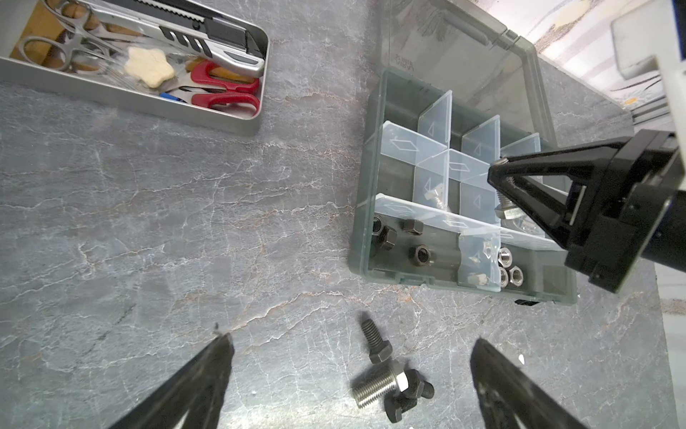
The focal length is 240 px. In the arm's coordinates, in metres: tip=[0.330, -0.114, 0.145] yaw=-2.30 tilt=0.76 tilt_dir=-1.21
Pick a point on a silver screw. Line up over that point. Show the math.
Silver screw: pixel (375, 387)
Where the gripper would land: (289, 299)
Gap right in the picture: about 0.077 m
Gap up in the picture: about -0.074 m
Picture right, in the arm's axes = (cos(yaw), sin(yaw)) = (cos(-2.30), sin(-2.30)) = (-0.666, -0.746)
Picture up, in the arm's axes = (-sin(yaw), cos(yaw)) = (0.746, -0.666)
Move = gap right * picture right + gap up * picture up = 0.077 * (-0.666, -0.746) + (-0.074) * (0.746, -0.666) = (-0.106, -0.008) m
Goal = tip + move = (0.330, -0.114) + (-0.106, -0.008) = (0.224, -0.122) m
Length of the move = sqrt((-0.106)^2 + (-0.008)^2) = 0.106 m
Already lined up (within 0.02 m)? 0.106 >= 0.02, so no
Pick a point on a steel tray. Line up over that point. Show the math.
Steel tray: pixel (223, 122)
Where the gripper would land: (289, 299)
Gap right in the picture: about -0.064 m
Gap up in the picture: about 0.137 m
Picture right, in the arm's axes = (cos(yaw), sin(yaw)) = (cos(-2.30), sin(-2.30)) = (-0.666, -0.746)
Picture up, in the arm's axes = (-sin(yaw), cos(yaw)) = (0.746, -0.666)
Move = gap right * picture right + gap up * picture up = -0.064 * (-0.666, -0.746) + 0.137 * (0.746, -0.666) = (0.145, -0.043) m
Goal = tip + move = (0.330, -0.114) + (0.145, -0.043) = (0.475, -0.157) m
Length of the move = sqrt(0.145^2 + (-0.043)^2) = 0.151 m
Already lined up (within 0.02 m)? 0.151 >= 0.02, so no
